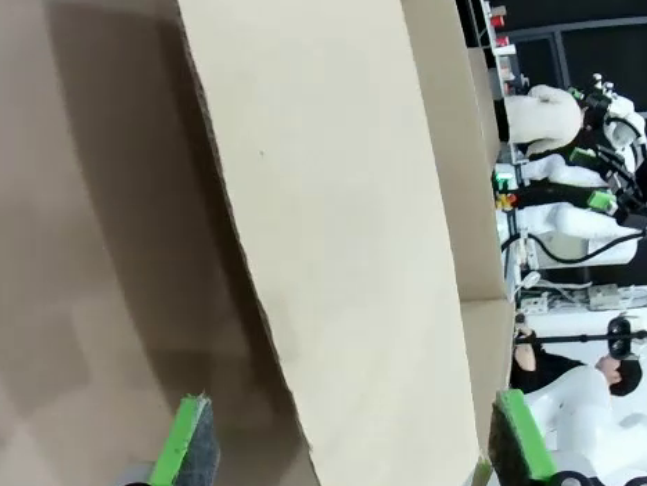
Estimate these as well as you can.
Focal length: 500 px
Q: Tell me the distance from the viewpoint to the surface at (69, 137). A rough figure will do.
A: 17cm
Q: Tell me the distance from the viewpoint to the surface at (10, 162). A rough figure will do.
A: 14cm
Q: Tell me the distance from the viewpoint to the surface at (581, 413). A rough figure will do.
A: 80cm
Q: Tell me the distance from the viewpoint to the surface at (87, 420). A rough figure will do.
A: 16cm
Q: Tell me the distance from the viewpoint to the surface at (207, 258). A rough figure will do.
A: 23cm
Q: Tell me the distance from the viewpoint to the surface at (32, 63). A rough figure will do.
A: 15cm
